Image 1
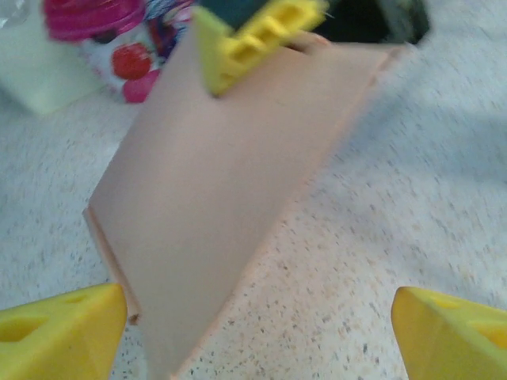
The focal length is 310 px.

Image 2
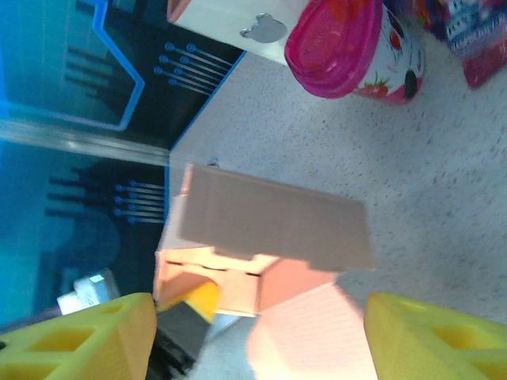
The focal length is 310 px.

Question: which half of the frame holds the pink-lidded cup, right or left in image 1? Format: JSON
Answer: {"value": "left"}

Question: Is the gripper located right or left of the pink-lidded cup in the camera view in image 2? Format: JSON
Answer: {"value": "left"}

